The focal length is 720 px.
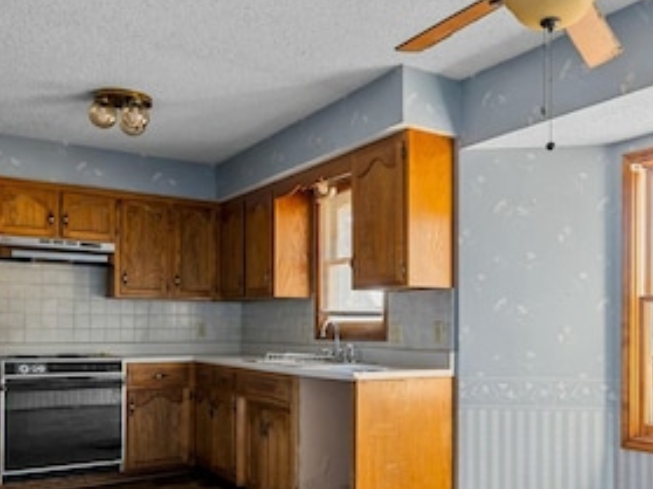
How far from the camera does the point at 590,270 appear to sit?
3.53 metres

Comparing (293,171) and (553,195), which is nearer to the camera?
(553,195)

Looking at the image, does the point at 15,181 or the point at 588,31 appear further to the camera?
the point at 15,181

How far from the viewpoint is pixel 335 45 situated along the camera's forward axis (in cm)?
348

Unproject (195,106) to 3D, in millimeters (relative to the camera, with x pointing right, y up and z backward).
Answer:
(-747, 799, -4539)

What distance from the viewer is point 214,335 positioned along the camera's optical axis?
620cm

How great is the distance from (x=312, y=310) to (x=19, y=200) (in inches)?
84.3

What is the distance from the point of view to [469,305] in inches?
148

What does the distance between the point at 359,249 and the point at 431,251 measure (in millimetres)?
506

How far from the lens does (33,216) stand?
17.7 ft

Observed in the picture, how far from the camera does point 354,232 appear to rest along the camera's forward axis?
419 cm

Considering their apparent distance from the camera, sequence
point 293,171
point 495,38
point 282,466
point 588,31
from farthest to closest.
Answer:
1. point 293,171
2. point 282,466
3. point 495,38
4. point 588,31

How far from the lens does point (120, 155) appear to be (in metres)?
5.76

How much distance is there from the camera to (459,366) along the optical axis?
374cm

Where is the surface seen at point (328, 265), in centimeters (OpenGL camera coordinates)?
(4, -16, -503)

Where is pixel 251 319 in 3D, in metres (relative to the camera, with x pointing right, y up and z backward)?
(-0.59, -0.64, -6.08)

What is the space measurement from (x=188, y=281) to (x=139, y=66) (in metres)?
2.37

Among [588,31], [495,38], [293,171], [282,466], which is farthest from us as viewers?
[293,171]

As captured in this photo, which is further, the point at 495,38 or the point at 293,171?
the point at 293,171

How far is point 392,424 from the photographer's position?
3560mm

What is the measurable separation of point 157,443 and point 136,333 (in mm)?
969

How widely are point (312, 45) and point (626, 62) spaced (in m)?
1.42

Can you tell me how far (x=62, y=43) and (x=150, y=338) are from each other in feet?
9.43
